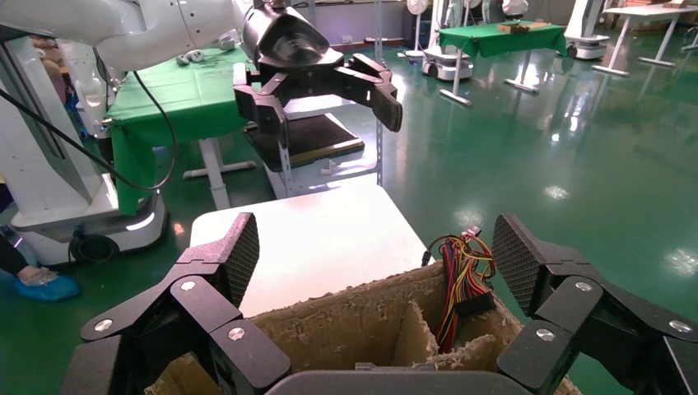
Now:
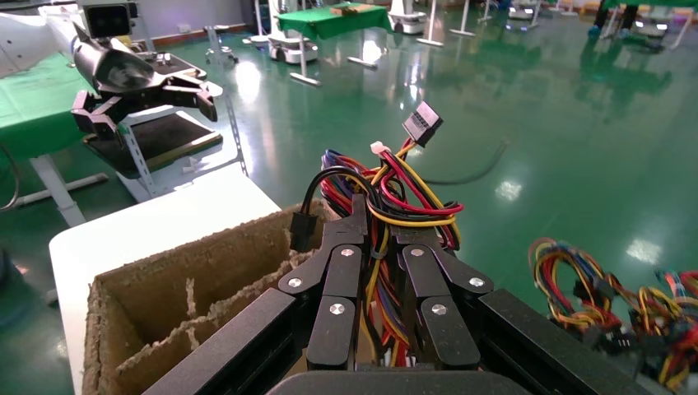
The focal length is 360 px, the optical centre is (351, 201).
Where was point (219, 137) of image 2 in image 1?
[361, 144]
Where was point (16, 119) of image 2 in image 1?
[196, 103]
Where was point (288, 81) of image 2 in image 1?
[436, 98]
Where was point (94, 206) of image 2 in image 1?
[238, 191]
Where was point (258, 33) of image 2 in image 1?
[414, 48]
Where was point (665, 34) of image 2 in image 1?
out of view
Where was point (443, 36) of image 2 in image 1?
[626, 65]
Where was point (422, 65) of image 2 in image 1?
[593, 95]
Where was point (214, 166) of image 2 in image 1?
[351, 173]
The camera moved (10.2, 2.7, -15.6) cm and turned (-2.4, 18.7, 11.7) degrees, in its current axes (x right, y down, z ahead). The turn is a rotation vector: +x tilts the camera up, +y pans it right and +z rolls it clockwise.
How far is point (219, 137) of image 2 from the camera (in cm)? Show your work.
Same point in image 1: (361, 144)
Lens distortion: small
Corrected for the turn = (361, 144) rotated by (2.4, -18.7, -11.7) degrees = (226, 137)
Disparity in x = 226 - 219 = 7 px, too small to triangulate
Depth: about 209.9 cm
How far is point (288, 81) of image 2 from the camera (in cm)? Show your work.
Same point in image 1: (436, 98)
Lens distortion: small
Corrected for the turn = (436, 98) rotated by (2.4, -18.7, -11.7) degrees = (294, 80)
Disparity in x = 294 - 288 = 6 px, too small to triangulate
Depth: about 442.2 cm
